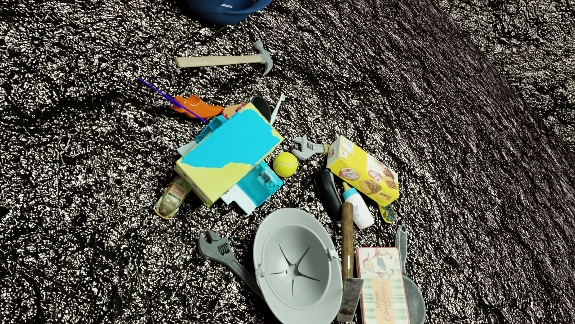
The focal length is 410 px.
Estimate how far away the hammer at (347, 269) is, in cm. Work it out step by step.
Edges: (351, 202), (344, 322)
Actual span across the view ≈ 29.0 cm
Apparent span = √((351 − 344)² + (322 − 202)²) = 120 px
Depth = focal length × actual span ÷ apparent span = 410 × 29.0 ÷ 120 = 99.1 cm
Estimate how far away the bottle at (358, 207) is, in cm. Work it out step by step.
Edges: (343, 182), (367, 227)
Actual span across the view ≈ 14.8 cm
Apparent span = √((367 − 343)² + (227 − 182)²) = 51 px
Depth = focal length × actual span ÷ apparent span = 410 × 14.8 ÷ 51 = 119.0 cm
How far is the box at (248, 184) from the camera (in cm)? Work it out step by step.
Edges: (200, 133), (262, 203)
Actual span across the view ≈ 21.8 cm
Apparent span = √((262 − 200)² + (203 − 133)²) = 94 px
Depth = focal length × actual span ÷ apparent span = 410 × 21.8 ÷ 94 = 95.1 cm
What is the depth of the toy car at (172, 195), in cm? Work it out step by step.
Edges: (185, 181), (160, 216)
Actual span across the view ≈ 9.3 cm
Apparent span = √((185 − 160)² + (216 − 181)²) = 43 px
Depth = focal length × actual span ÷ apparent span = 410 × 9.3 ÷ 43 = 88.7 cm
